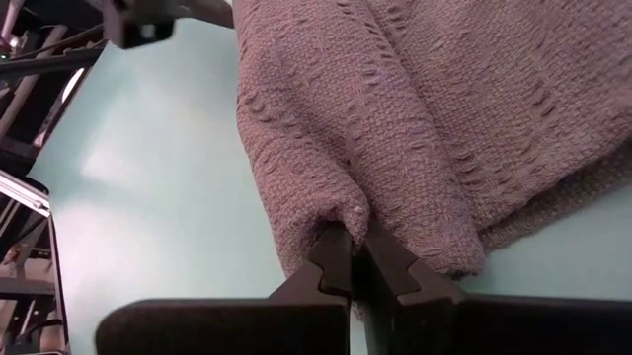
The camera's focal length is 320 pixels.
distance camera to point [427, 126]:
4.5 inches
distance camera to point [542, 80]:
4.4 inches
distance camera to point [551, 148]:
4.1 inches
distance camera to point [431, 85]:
5.5 inches
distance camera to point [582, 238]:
3.7 inches
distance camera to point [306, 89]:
5.0 inches
